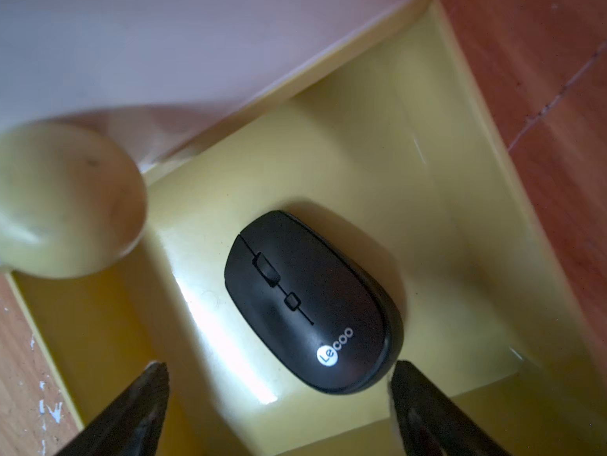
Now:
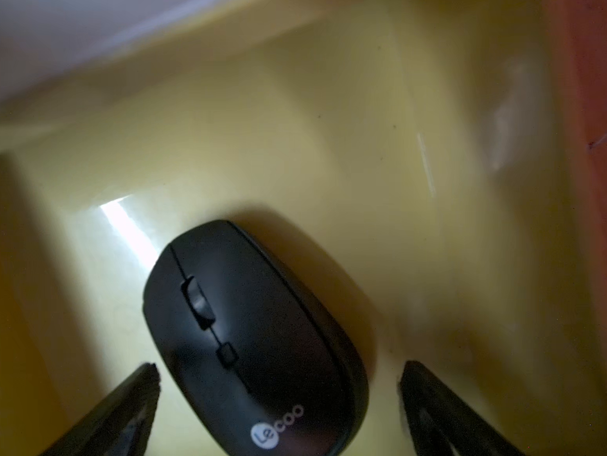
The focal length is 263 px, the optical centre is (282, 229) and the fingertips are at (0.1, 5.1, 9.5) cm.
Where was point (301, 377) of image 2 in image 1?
[347, 309]
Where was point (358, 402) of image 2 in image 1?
[393, 325]
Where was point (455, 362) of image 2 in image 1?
[470, 295]
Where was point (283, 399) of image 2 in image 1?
[337, 326]
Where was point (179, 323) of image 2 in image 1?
[253, 287]
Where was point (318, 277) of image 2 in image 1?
[351, 244]
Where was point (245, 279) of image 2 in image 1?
[298, 246]
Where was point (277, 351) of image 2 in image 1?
[328, 293]
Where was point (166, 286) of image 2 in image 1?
[240, 263]
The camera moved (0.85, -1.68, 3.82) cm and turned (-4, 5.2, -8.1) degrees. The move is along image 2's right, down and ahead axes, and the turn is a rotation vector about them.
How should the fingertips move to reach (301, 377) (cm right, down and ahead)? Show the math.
Match in image 1: (347, 309)
Lens distortion: small
Without the rotation = (347, 309) rotated by (4, -5.2, 8.1) degrees = (311, 295)
Shift in y = 295 - 377 = -82 px
Pixels from centre = 295 - 229 = 66 px
Depth = (focal length × move down - pixels from centre × move ahead) / shift = (263 × (-1.68) - 66 × 3.82) / (-82) = (-441.84 - 252.12) / (-82) = -693.96 / (-82) = 8.5 cm
Right of the camera ≈ 0.6 cm
Down from the camera ≈ 4.4 cm
From the fingertips = (right, down, depth) - fingertips = (0.6, 4.4, 8.5) - (0.1, 5.1, 9.5) = (0.5, -0.7, -1.0) cm
Is that point where the fingertips would close? maybe
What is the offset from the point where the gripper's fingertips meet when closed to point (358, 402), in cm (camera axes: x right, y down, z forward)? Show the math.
Match in image 1: (393, 325)
Lens distortion: small
Without the rotation = (393, 325) rotated by (4, -5.2, 8.1) degrees = (351, 314)
Shift in y = 314 - 402 = -88 px
Pixels from centre = 314 - 229 = 85 px
Depth = (focal length × move down - pixels from centre × move ahead) / shift = (263 × (-1.68) - 85 × 3.82) / (-88) = (-441.84 - 324.7) / (-88) = -766.54 / (-88) = 8.7 cm
Right of the camera ≈ 2.6 cm
Down from the camera ≈ 5.4 cm
From the fingertips = (right, down, depth) - fingertips = (2.6, 5.4, 8.7) - (0.1, 5.1, 9.5) = (2.5, 0.3, -0.8) cm
Is that point where the fingertips would close? maybe
